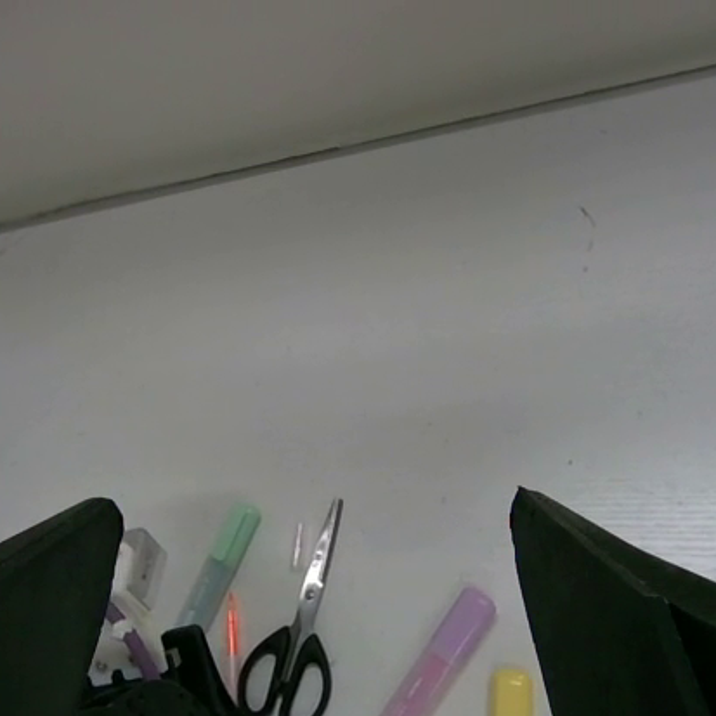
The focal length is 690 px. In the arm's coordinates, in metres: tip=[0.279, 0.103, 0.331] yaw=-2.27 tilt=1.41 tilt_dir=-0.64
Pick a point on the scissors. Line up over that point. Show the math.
Scissors: pixel (293, 649)
Going straight down, the gripper lands at: (515, 696)
Gap right in the picture ≈ -0.143 m
Gap up in the picture ≈ 0.039 m
Picture right, in the arm's axes = (cos(yaw), sin(yaw)) = (cos(-2.27), sin(-2.27)) = (-0.644, -0.765)
Picture up, in the arm's axes = (-sin(yaw), cos(yaw)) = (0.765, -0.644)
Move = gap right × picture right + gap up × picture up = -0.143 × (-0.644, -0.765) + 0.039 × (0.765, -0.644) = (0.122, 0.084) m
Target = tip + move = (0.279, 0.103) + (0.122, 0.084) = (0.401, 0.187) m
Length of the move = √(0.122² + 0.084²) = 0.148 m
Lined up already (within 0.02 m)? 0.148 ≥ 0.02, so no
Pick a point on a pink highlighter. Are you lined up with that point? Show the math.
Pink highlighter: pixel (470, 616)
Going straight down, the gripper lands at: (515, 696)
Gap right in the picture ≈ -0.020 m
Gap up in the picture ≈ 0.047 m
Picture right, in the arm's axes = (cos(yaw), sin(yaw)) = (cos(-2.27), sin(-2.27)) = (-0.644, -0.765)
Picture up, in the arm's axes = (-sin(yaw), cos(yaw)) = (0.765, -0.644)
Move = gap right × picture right + gap up × picture up = -0.020 × (-0.644, -0.765) + 0.047 × (0.765, -0.644) = (0.049, -0.015) m
Target = tip + move = (0.279, 0.103) + (0.049, -0.015) = (0.328, 0.088) m
Length of the move = √(0.049² + (-0.015)²) = 0.051 m
Lined up (within 0.02 m)? 0.051 ≥ 0.02, so no
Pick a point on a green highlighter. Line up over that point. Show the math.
Green highlighter: pixel (208, 590)
Going straight down, the gripper lands at: (515, 696)
Gap right in the picture ≈ -0.207 m
Gap up in the picture ≈ 0.085 m
Picture right, in the arm's axes = (cos(yaw), sin(yaw)) = (cos(-2.27), sin(-2.27)) = (-0.644, -0.765)
Picture up, in the arm's axes = (-sin(yaw), cos(yaw)) = (0.765, -0.644)
Move = gap right × picture right + gap up × picture up = -0.207 × (-0.644, -0.765) + 0.085 × (0.765, -0.644) = (0.198, 0.104) m
Target = tip + move = (0.279, 0.103) + (0.198, 0.104) = (0.477, 0.207) m
Length of the move = √(0.198² + 0.104²) = 0.224 m
Lined up already (within 0.02 m)? 0.224 ≥ 0.02, so no
